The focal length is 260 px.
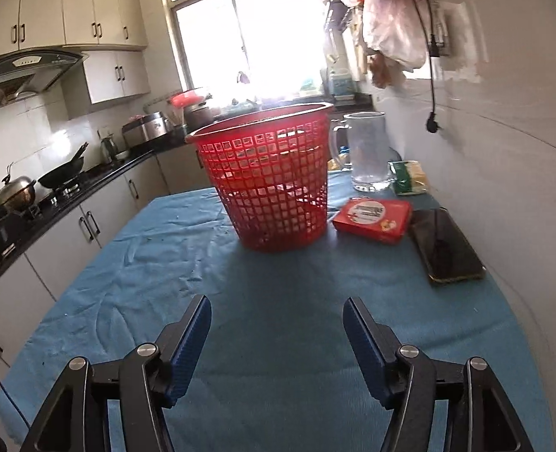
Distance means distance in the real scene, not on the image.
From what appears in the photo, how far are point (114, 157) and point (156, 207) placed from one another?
1.382 metres

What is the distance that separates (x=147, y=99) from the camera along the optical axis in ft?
6.068

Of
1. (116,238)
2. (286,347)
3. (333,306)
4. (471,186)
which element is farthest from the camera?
(116,238)

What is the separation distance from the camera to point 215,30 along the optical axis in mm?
1598

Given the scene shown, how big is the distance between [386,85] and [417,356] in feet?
3.547

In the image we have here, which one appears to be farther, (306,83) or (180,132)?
(306,83)

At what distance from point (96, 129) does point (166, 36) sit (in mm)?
970

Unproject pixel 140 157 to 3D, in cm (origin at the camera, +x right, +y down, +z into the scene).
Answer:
(-87.5, -44.6, 141.7)

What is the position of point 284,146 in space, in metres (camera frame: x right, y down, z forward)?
(0.007, -0.087, 0.270)

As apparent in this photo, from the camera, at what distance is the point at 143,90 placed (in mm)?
1724

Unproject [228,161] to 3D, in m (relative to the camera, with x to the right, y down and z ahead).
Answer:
(-0.057, -0.074, 0.283)

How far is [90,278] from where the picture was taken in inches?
15.17

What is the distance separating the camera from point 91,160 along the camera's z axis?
1.501m

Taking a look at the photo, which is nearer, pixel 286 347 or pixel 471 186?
pixel 286 347

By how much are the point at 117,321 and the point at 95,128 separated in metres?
1.960

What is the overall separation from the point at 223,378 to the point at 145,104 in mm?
2373

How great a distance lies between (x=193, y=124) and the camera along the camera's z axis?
5.572 ft

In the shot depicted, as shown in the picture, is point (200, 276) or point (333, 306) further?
point (200, 276)

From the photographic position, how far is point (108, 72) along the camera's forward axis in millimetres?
1283

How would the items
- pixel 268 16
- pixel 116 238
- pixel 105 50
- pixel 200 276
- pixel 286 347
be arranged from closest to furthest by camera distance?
1. pixel 286 347
2. pixel 200 276
3. pixel 116 238
4. pixel 105 50
5. pixel 268 16

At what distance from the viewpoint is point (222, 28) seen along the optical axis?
5.200 ft

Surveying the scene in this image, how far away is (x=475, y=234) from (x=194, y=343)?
59.7cm

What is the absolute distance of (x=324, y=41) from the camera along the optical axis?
1.448 m
